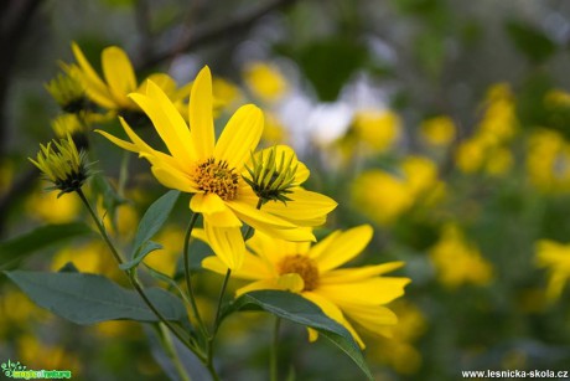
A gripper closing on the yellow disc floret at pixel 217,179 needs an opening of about 16 millimetres.
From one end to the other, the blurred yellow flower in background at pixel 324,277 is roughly 75 millimetres.
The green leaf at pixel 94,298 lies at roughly 378 millimetres from the camera.
